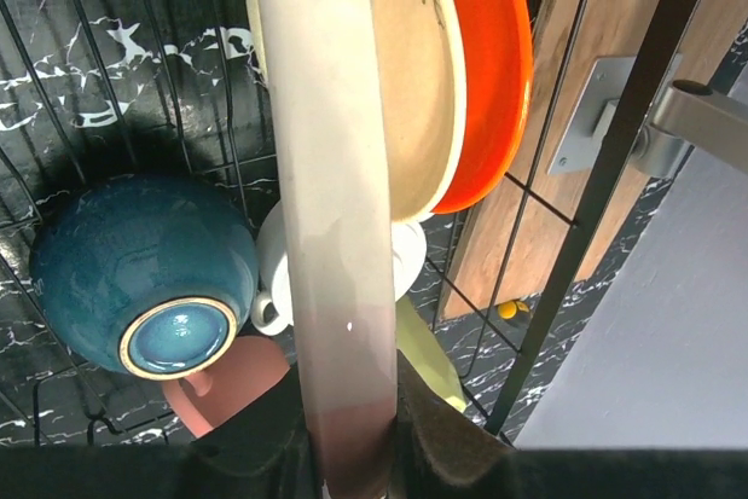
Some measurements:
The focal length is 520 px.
Operator: Okay, the orange plate seen at column 508, row 39 versus the blue bowl seen at column 145, row 256: which one's closer to the camera? Tell me briefly.
Robot: The orange plate is closer.
Operator: How wide should I open the fingers to get around the blue bowl seen at column 145, row 256? Tell me briefly.
Robot: Best guess: 11.2 cm.
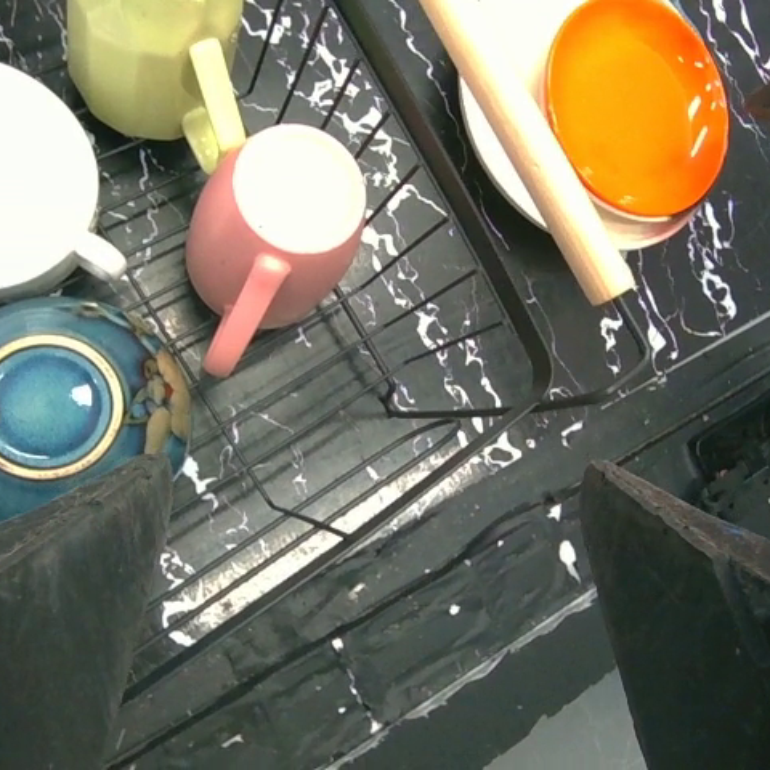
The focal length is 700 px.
Operator: How wide should I open the fingers to get around the pink mug seen at column 275, row 228? Tell me briefly.
Robot: Best guess: 7.7 cm.
